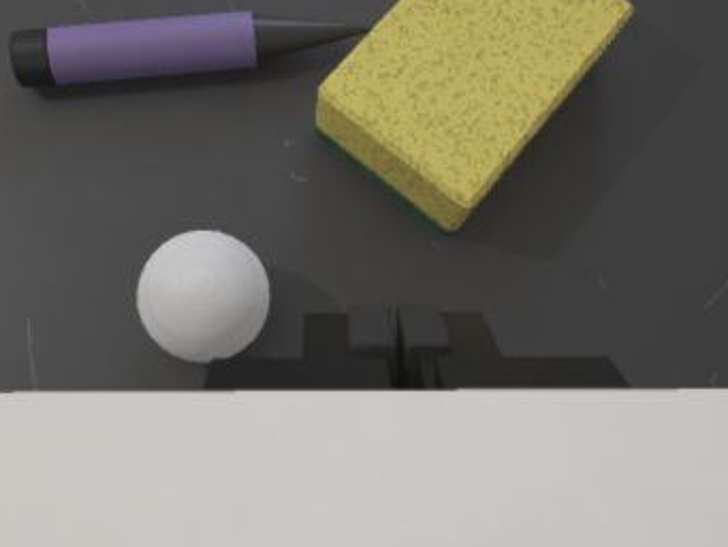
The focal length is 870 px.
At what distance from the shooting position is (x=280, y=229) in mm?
293

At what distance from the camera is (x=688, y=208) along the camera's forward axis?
311 millimetres

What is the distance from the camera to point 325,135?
11.72 inches

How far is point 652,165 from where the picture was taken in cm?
31.3

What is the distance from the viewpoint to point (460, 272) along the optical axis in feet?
0.972

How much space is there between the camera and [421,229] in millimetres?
299

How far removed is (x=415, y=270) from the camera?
295 millimetres

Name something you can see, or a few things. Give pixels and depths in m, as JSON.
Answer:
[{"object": "marker", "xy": [165, 45], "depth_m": 0.287}, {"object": "sponge", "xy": [468, 69], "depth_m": 0.278}, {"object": "ball", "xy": [203, 295], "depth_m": 0.245}]
